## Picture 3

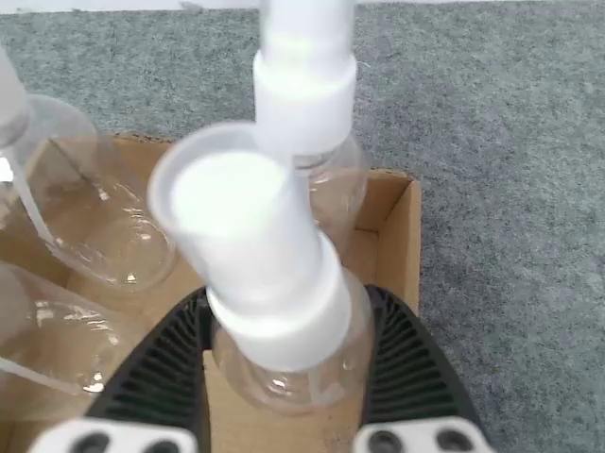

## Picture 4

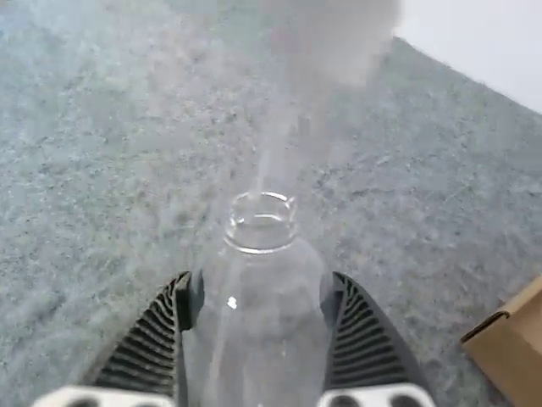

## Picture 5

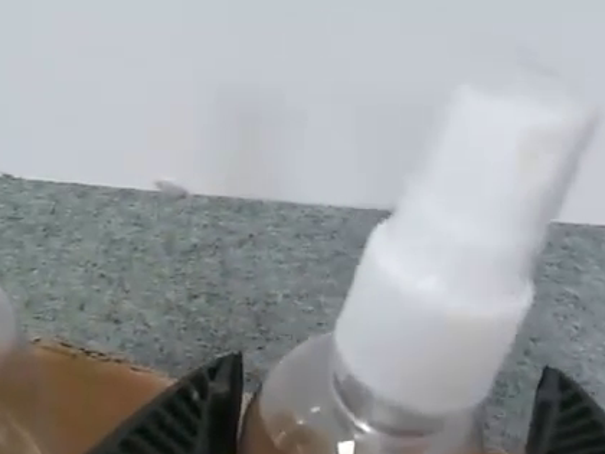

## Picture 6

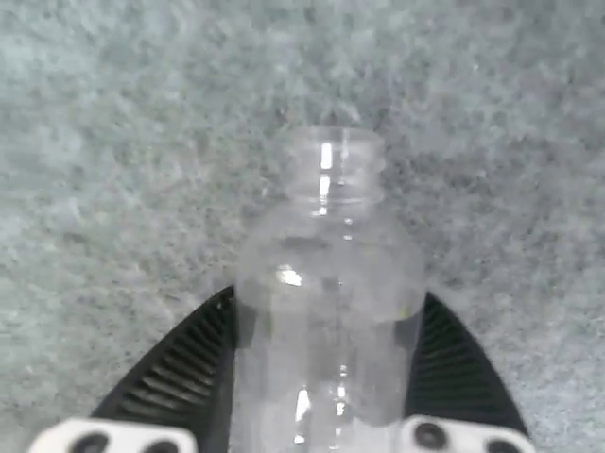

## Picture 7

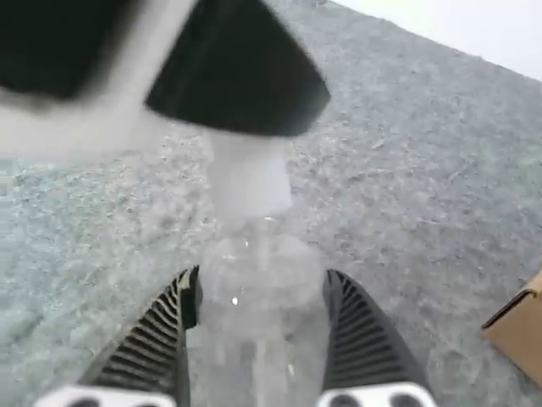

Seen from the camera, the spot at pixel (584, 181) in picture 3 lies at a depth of 25.0 centimeters.
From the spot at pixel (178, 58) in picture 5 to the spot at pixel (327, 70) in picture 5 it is 7.9 centimeters.
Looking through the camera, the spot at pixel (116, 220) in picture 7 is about 25.3 centimeters away.
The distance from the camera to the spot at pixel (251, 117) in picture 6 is 10.4 centimeters.
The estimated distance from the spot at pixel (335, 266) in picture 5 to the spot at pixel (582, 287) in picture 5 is 13.6 centimeters.
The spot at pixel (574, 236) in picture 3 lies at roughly 23.7 centimeters from the camera.
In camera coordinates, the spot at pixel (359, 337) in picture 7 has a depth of 9.5 centimeters.
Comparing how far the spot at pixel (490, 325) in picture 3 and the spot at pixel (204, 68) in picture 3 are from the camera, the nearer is the spot at pixel (490, 325) in picture 3.
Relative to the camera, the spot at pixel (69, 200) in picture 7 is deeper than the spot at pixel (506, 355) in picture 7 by 6.4 centimeters.
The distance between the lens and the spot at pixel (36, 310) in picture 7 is 22.0 centimeters.
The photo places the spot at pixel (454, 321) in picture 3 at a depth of 22.2 centimeters.
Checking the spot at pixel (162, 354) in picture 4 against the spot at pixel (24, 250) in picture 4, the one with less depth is the spot at pixel (162, 354) in picture 4.
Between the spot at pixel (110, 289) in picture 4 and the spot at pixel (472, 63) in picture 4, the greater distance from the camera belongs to the spot at pixel (472, 63) in picture 4.
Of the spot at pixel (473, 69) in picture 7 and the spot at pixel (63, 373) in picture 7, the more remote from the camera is the spot at pixel (473, 69) in picture 7.
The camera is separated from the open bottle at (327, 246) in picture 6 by 10.5 centimeters.
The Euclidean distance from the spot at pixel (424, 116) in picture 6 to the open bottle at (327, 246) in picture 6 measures 4.0 centimeters.
